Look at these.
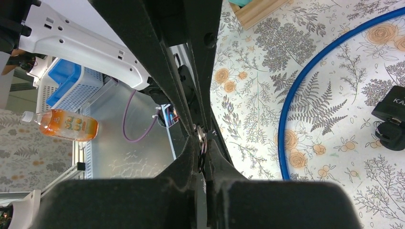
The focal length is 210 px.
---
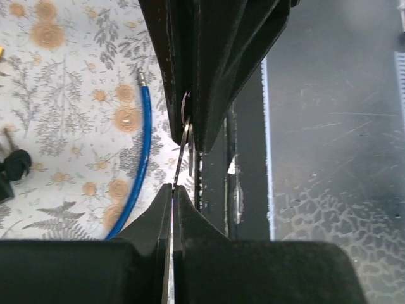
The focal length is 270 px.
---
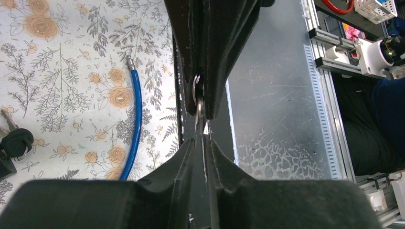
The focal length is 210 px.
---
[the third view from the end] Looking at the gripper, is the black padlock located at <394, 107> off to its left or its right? From what I can see, right.
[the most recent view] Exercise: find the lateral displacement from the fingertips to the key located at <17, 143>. 25.6 centimeters to the left, approximately.
